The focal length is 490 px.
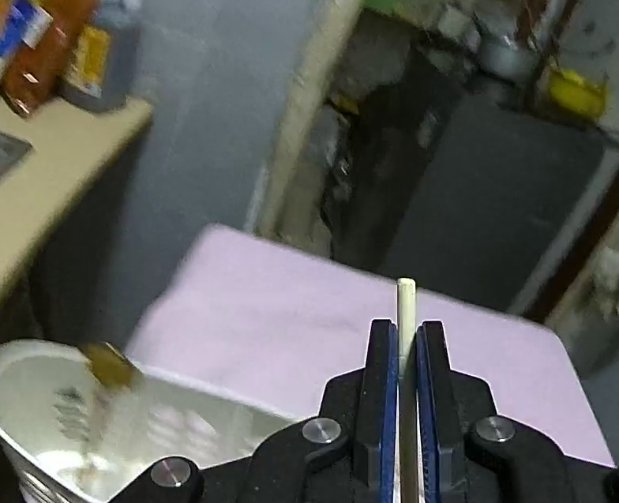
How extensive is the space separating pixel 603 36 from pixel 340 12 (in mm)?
1154

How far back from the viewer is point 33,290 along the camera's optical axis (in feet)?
3.027

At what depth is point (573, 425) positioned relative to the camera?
1.479ft

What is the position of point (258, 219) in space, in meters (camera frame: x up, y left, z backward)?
(0.055, 0.090, -0.852)

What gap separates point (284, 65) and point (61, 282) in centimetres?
63.6

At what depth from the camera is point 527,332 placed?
1.865 ft

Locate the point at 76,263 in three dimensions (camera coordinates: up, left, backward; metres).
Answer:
(-0.031, 0.470, -0.901)

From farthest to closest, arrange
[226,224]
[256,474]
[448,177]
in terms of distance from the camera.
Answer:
1. [448,177]
2. [226,224]
3. [256,474]

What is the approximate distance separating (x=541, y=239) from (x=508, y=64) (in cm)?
53.6

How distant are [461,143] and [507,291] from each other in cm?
54.8

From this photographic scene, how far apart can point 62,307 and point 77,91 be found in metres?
0.530

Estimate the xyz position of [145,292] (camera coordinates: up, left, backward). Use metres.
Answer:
(-0.085, 0.331, -0.941)

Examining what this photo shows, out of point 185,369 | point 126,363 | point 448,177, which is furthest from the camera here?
point 448,177

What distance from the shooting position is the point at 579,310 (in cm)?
96.1

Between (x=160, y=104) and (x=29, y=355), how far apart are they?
0.603 metres

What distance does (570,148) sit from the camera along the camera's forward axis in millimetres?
1136

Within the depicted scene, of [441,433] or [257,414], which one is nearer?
[441,433]

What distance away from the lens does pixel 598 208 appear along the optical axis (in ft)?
3.091

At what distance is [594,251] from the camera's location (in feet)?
3.038

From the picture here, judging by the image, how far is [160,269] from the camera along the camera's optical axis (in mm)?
908

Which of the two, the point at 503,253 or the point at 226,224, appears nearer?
the point at 226,224

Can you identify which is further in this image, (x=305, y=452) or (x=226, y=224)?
(x=226, y=224)

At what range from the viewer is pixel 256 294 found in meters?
0.469
